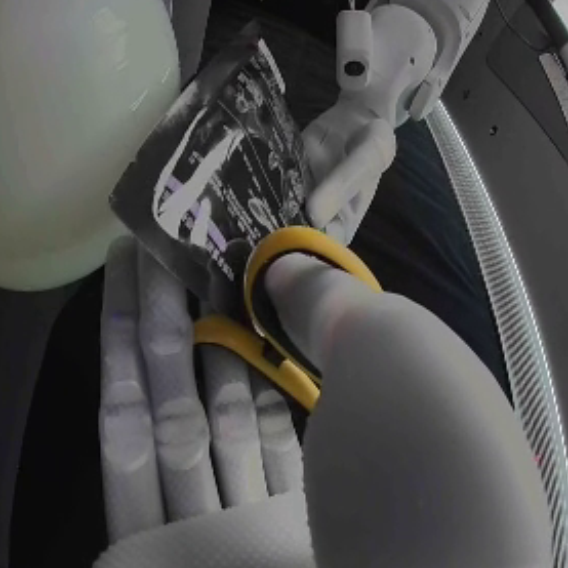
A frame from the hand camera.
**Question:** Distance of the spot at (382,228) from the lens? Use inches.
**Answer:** 46in from the camera.

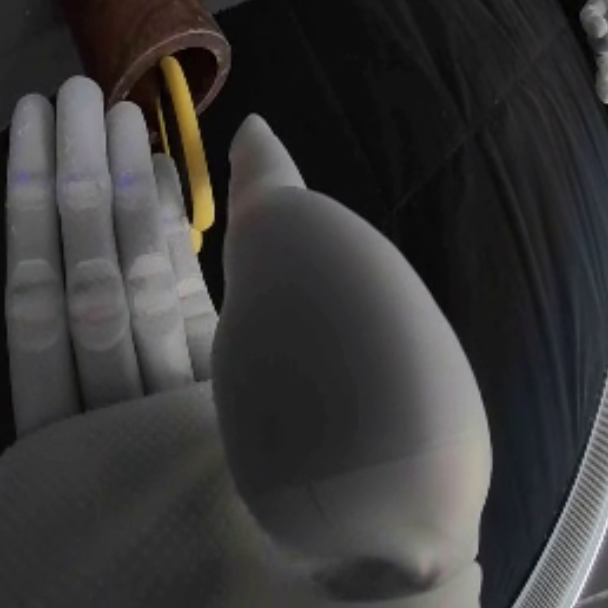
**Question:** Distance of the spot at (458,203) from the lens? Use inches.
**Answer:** 32in from the camera.

